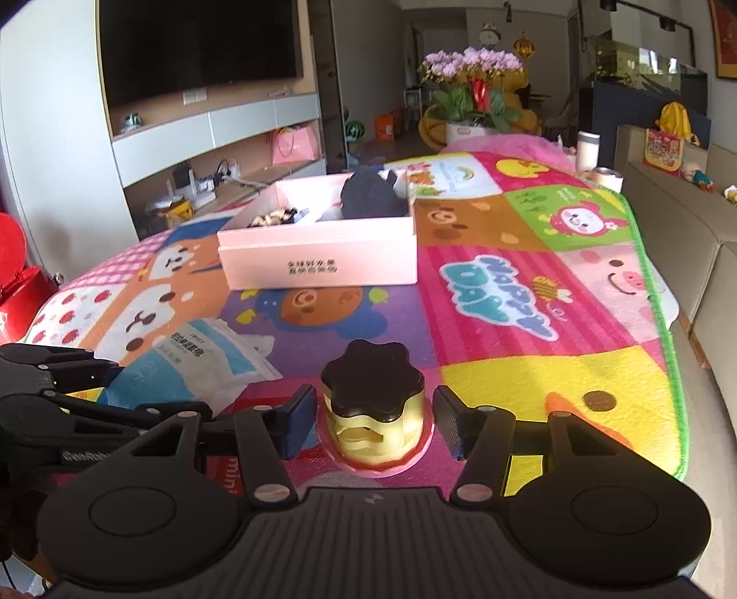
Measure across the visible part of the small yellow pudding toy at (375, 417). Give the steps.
Real size ≈ 5.0 cm
Opposite edges: (371, 477), (382, 344)
Size in pixels = √((382 − 371)² + (477 − 344)²) = 133 px
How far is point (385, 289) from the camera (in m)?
0.32
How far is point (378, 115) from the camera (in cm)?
387.4
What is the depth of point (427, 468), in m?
0.17
